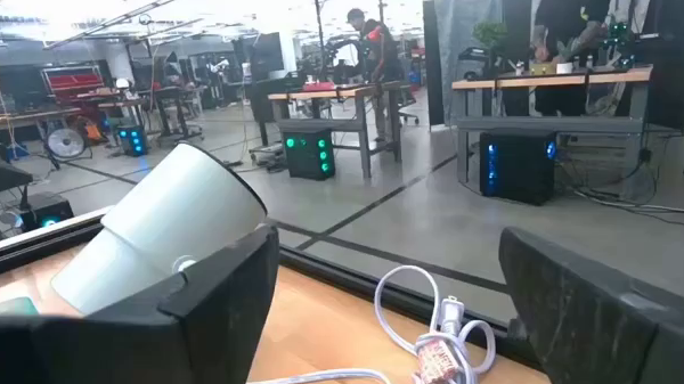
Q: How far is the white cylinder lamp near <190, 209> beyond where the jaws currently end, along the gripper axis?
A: 16.8 centimetres
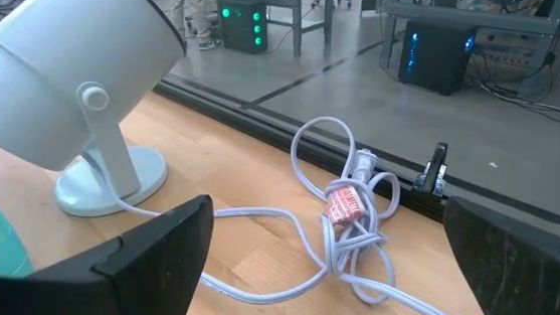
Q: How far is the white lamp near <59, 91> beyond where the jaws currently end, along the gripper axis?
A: 14.3 centimetres
